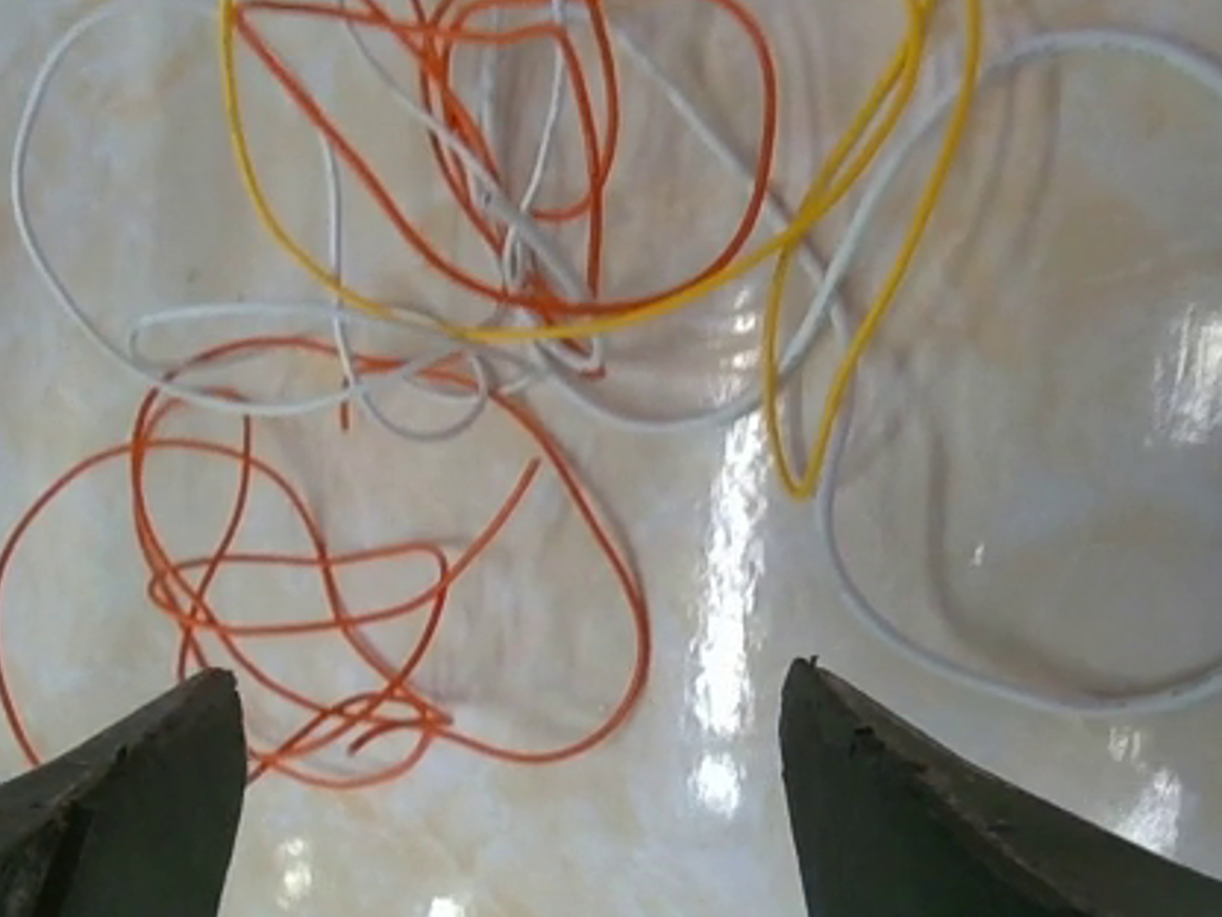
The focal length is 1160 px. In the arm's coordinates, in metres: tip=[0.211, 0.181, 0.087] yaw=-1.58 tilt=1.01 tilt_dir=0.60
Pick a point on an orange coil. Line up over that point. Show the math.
Orange coil: at (635, 630)
Where the gripper would land: (805, 616)
Gap right in the picture ≈ -0.038 m
Gap up in the picture ≈ -0.007 m
Picture right, in the arm's axes = (cos(yaw), sin(yaw)) = (cos(-1.58), sin(-1.58)) = (-0.009, -1.000)
Picture up, in the arm's axes = (-sin(yaw), cos(yaw)) = (1.000, -0.009)
Move = gap right × picture right + gap up × picture up = -0.038 × (-0.009, -1.000) + (-0.007) × (1.000, -0.009) = (-0.007, 0.038) m
Goal = tip + move = (0.211, 0.181) + (-0.007, 0.038) = (0.204, 0.219) m
Distance to move = √((-0.007)² + 0.038²) = 0.039 m
Lined up already (within 0.02 m)? 0.039 ≥ 0.02, so no
